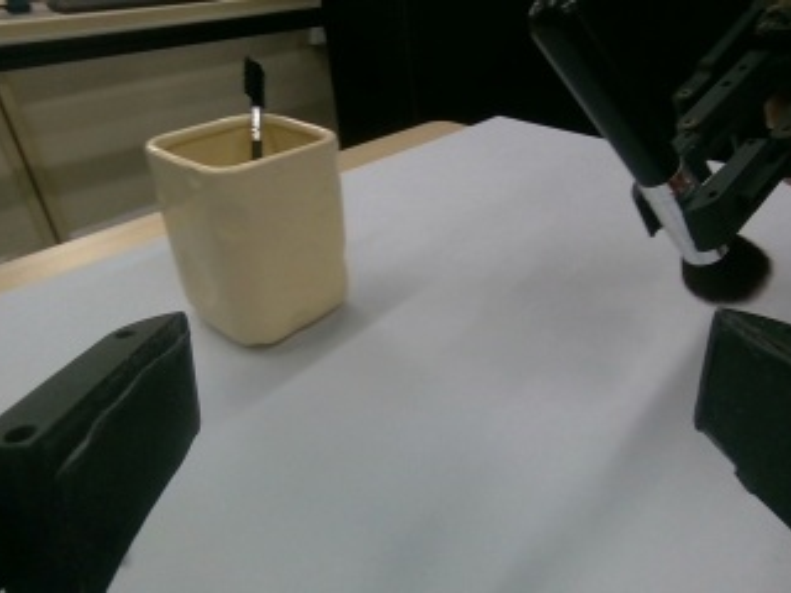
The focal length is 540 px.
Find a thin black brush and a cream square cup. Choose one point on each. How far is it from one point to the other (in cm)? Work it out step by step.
Thin black brush: at (255, 92), depth ≈ 31.3 cm
Cream square cup: at (253, 235), depth ≈ 26.2 cm
Gap across the image ≈ 9.1 cm
Depth gap = 31.3 − 26.2 = 5.1 cm
Distance = √(gap across the image² + depth gap²) = √(9.1² + 5.1²) = 10.4 cm
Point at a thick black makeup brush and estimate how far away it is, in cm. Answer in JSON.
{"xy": [609, 100], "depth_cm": 16.9}
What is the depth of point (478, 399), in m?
0.27
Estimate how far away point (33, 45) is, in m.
0.88
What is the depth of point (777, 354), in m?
0.07
